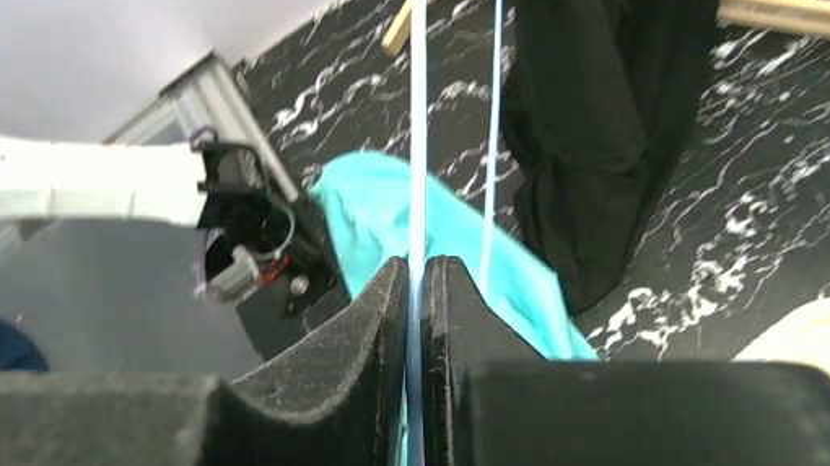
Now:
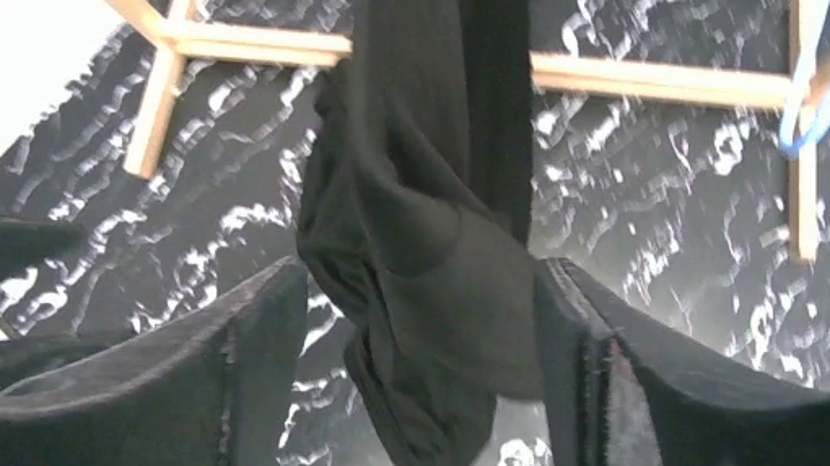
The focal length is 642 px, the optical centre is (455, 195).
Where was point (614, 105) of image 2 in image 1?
[793, 40]
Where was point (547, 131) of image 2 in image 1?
[724, 55]
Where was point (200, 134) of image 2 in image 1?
[440, 30]
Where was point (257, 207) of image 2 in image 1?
[472, 83]
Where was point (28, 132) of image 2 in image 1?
[317, 18]
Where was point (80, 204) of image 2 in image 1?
[342, 67]
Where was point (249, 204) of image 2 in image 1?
[467, 80]
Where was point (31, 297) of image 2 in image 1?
[293, 125]
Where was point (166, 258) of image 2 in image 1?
[394, 111]
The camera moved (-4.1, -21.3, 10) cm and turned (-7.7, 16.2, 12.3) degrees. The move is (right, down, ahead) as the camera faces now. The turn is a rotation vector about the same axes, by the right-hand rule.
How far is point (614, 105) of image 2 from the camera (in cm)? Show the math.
In image 1: (793, 40)
Lens distortion: small
Corrected for the turn = (793, 40) rotated by (7.7, -16.2, -12.3) degrees = (551, -83)
Disparity in y = -83 - 105 = -188 px
Pixels from centre = -83 - 195 = -278 px
Depth = (focal length * move down - pixels from centre * move ahead) / disparity = (642 * (-21.3) - (-278) * 10) / (-188) = (-13674.6 - (-2780)) / (-188) = -10894.6 / (-188) = 58.0 cm
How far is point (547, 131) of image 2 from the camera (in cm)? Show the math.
In image 1: (724, 55)
Lens distortion: small
Corrected for the turn = (724, 55) rotated by (7.7, -16.2, -12.3) degrees = (493, -60)
Disparity in y = -60 - 131 = -191 px
Pixels from centre = -60 - 195 = -255 px
Depth = (focal length * move down - pixels from centre * move ahead) / disparity = (642 * (-21.3) - (-255) * 10) / (-191) = (-13674.6 - (-2550)) / (-191) = -11124.6 / (-191) = 58.2 cm
